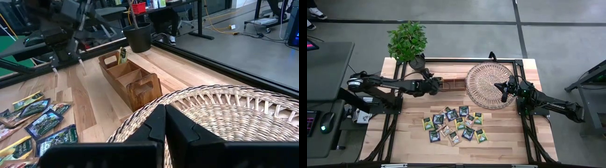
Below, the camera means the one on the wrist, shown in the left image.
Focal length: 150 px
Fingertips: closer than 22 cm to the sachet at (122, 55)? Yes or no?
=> No.
